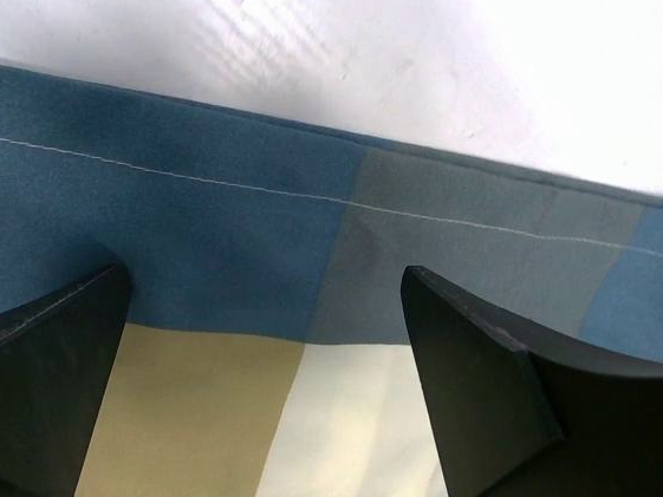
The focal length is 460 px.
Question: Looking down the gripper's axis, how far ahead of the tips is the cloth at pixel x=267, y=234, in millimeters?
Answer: 12 mm

